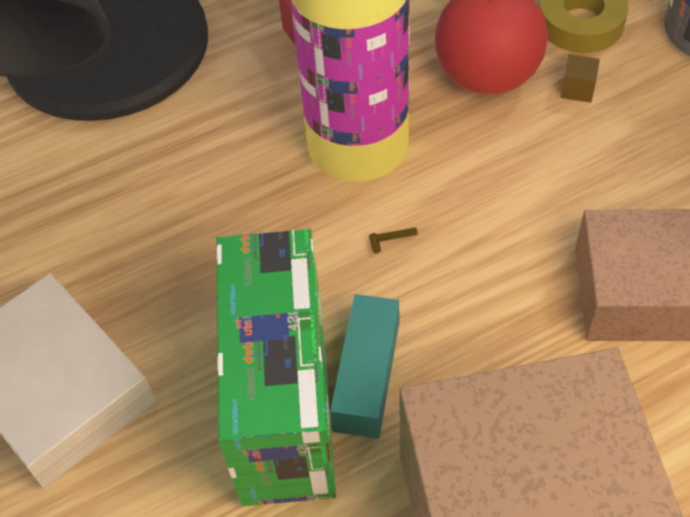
Depth reading at pixel (28, 462)? (in millimetres) Just the number.
=> 608
Say whether the block near (366, 366) is located less than 330 mm from the camera that shot this. (Y/N)
=> N
Kindly provide the distance between the block near (366, 366) and the box near (61, 382). (in millimetres) Just the number.
=> 187
camera to the hex key near (389, 236) distance pls
(in millimetres) Just the number.
=> 723
